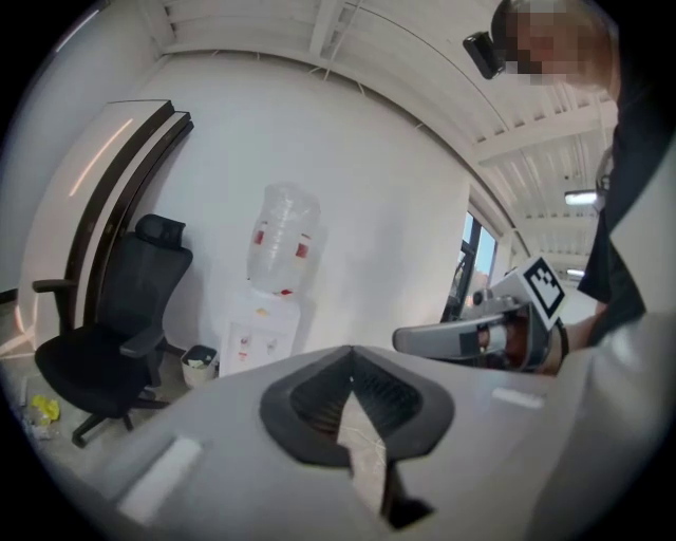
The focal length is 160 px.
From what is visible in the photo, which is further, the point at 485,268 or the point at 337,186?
the point at 485,268

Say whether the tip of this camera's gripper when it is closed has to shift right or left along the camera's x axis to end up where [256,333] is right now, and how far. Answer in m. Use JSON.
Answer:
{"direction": "left", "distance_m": 0.356}

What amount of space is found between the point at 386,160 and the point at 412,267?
3.089 ft

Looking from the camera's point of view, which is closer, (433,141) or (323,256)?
(323,256)

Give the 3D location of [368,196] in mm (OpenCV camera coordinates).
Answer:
(189, -547, 1122)

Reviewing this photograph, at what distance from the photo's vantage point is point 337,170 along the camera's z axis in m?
1.03

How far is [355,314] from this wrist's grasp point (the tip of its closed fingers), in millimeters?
1102

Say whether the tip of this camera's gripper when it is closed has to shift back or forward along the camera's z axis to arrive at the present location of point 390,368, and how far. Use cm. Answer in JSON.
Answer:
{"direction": "back", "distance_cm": 3.8}

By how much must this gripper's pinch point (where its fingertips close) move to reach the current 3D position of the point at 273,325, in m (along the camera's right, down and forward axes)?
(-0.284, 0.174, 0.469)

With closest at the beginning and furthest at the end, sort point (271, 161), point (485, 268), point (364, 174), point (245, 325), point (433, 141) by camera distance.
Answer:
point (245, 325) < point (271, 161) < point (364, 174) < point (433, 141) < point (485, 268)

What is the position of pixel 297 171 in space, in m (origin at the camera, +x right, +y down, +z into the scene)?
(-0.307, -0.655, 0.951)

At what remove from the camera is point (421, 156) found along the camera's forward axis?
1.26 m

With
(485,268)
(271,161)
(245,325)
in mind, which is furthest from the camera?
(485,268)

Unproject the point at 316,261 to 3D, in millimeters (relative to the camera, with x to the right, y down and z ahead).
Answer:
(-177, -48, 1046)

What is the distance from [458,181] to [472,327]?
2112mm

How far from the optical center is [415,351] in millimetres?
129

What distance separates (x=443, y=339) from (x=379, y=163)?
1.38 meters

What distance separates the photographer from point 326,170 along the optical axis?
1010 millimetres

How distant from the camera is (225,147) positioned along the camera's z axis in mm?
771

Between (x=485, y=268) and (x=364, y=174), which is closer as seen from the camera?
(x=364, y=174)

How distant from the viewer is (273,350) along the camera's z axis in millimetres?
599

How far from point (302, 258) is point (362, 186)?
0.78 m

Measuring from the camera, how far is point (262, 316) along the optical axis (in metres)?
0.56

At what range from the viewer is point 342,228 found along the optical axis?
1083mm

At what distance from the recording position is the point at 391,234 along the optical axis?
3.965 ft

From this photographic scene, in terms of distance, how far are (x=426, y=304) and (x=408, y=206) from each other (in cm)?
92.2

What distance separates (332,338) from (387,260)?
2.400 feet
